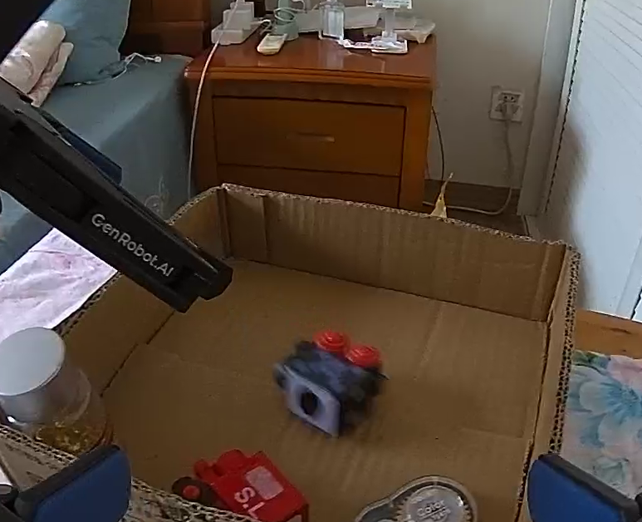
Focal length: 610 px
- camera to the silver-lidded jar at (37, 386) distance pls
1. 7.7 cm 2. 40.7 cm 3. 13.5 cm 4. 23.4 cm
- 4
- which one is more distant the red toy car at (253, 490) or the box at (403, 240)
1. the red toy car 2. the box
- 2
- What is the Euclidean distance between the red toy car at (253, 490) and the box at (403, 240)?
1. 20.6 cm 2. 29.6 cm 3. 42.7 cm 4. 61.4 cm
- 1
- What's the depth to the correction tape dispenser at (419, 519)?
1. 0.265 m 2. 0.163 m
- 1
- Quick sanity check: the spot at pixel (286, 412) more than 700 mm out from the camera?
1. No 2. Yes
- 1
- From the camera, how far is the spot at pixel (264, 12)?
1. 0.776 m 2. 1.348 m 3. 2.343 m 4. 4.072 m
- 2
